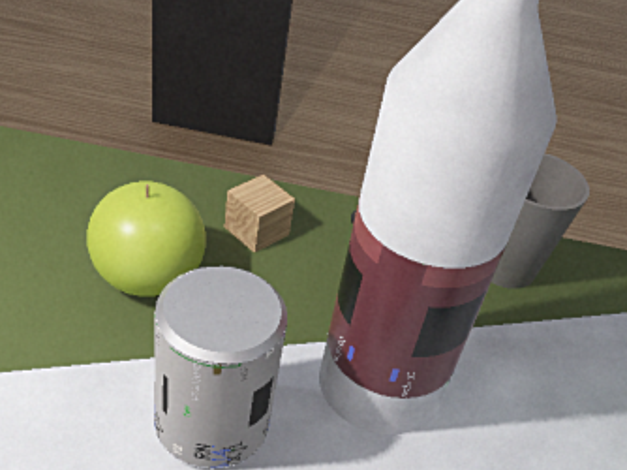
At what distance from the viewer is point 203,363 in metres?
0.437

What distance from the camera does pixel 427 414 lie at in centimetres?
54.6

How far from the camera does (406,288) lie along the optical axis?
0.458 m

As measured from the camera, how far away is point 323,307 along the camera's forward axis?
626 mm

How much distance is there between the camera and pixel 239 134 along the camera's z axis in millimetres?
2067

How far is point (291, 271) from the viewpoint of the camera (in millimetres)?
651

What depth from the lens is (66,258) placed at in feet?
2.054

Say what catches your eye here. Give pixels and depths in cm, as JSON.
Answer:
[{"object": "bottle", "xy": [442, 194], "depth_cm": 41.4}, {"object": "block", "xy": [258, 213], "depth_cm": 63.9}]

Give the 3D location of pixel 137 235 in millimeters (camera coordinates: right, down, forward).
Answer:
(-118, 1, 558)

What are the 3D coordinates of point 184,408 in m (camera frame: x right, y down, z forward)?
(-0.074, 0.099, 0.467)

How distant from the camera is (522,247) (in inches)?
25.05
